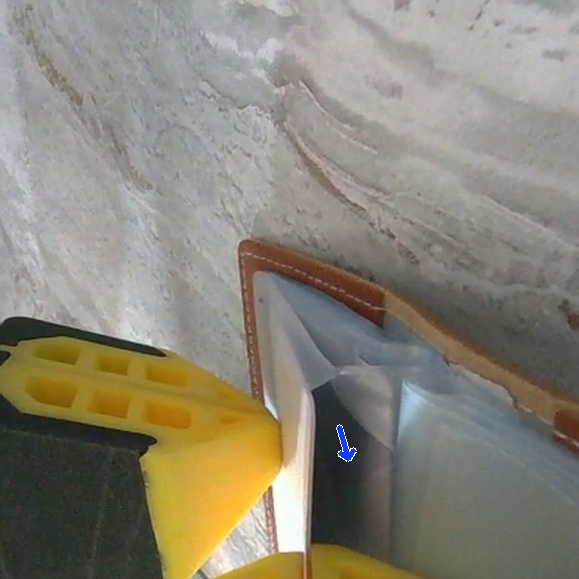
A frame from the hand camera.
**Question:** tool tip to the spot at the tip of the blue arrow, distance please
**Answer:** 0.8 in

